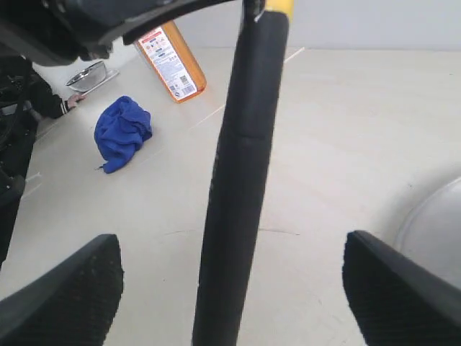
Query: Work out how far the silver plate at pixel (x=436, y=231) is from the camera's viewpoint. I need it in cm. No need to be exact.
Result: 27 centimetres
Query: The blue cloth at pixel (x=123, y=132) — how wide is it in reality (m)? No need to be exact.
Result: 0.14 metres
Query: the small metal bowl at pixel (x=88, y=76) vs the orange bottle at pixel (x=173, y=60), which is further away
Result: the small metal bowl
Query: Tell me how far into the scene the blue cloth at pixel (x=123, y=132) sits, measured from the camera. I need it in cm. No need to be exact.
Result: 75 centimetres
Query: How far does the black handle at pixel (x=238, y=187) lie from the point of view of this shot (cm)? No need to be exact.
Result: 11 centimetres
